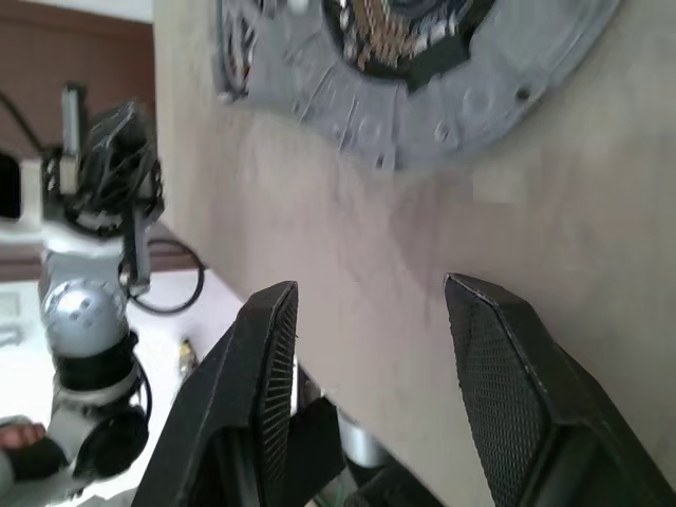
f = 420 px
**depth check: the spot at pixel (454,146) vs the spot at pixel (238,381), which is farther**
the spot at pixel (454,146)

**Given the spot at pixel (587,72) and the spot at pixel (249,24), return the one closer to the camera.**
the spot at pixel (587,72)

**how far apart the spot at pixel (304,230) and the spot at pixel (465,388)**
0.105 meters

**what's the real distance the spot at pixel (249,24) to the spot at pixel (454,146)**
0.123 meters

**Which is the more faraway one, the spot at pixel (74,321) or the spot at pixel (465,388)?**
the spot at pixel (74,321)

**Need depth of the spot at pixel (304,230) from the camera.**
0.182 meters

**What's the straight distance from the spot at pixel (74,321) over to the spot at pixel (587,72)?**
0.334 meters

